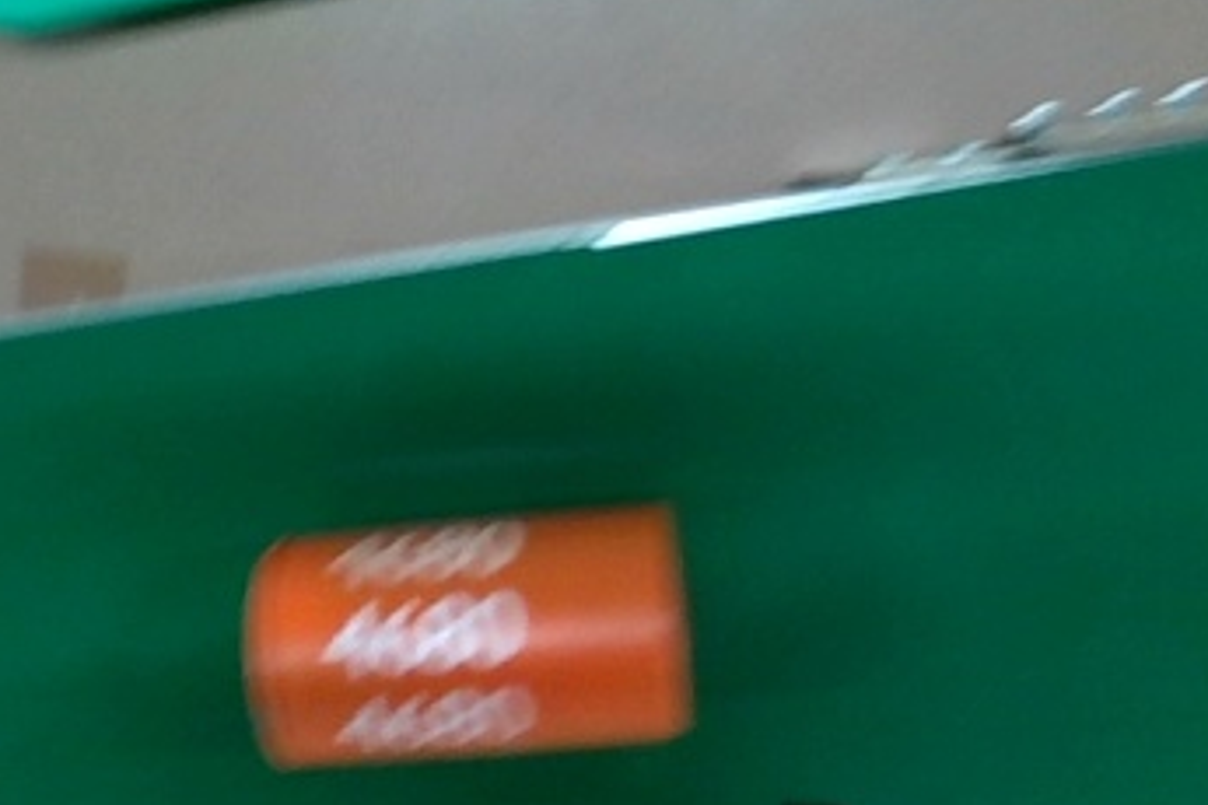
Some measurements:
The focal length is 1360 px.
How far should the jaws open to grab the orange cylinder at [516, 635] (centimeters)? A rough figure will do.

4

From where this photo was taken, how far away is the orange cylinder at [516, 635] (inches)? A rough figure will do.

10

